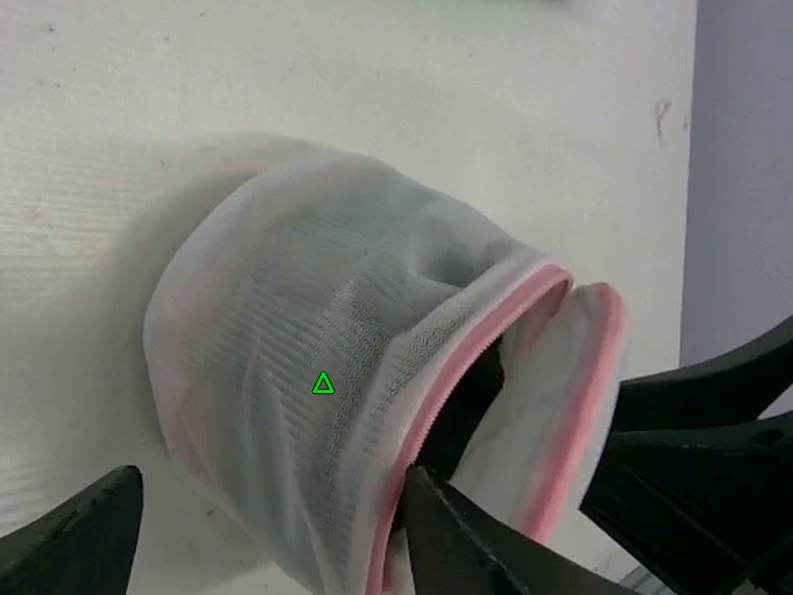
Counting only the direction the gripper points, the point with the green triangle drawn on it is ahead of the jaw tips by 1 inch.
